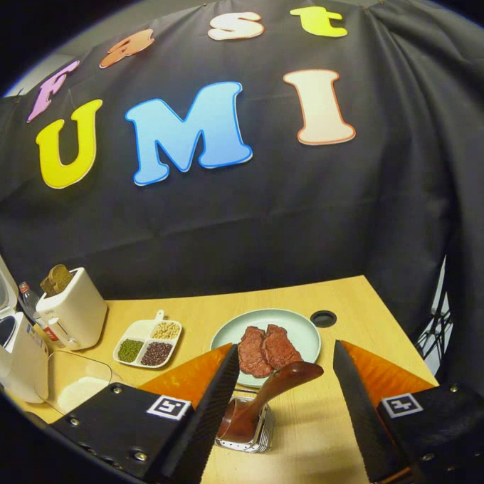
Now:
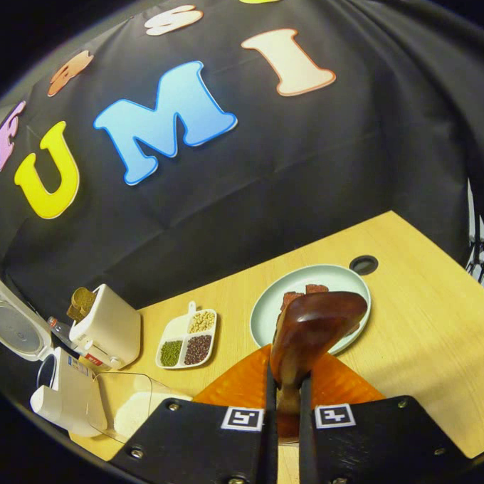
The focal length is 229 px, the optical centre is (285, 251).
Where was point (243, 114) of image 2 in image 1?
[259, 151]
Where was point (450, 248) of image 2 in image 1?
[407, 318]
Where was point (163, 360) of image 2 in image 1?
[120, 354]
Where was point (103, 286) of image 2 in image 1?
[81, 269]
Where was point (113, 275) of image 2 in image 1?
[93, 261]
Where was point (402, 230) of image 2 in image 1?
[367, 295]
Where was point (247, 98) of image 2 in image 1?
[268, 135]
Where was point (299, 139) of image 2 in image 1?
[302, 189]
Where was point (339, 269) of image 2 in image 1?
[301, 318]
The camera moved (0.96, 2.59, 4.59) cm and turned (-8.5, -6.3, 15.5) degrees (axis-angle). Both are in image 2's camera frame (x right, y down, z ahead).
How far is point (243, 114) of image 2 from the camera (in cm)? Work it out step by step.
Same point in image 1: (259, 151)
Lens distortion: too large to triangulate
Estimated depth ≈ 44.4 cm
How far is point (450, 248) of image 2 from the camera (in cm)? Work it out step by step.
Same point in image 1: (407, 318)
Lens distortion: too large to triangulate
Estimated depth ≈ 55.9 cm
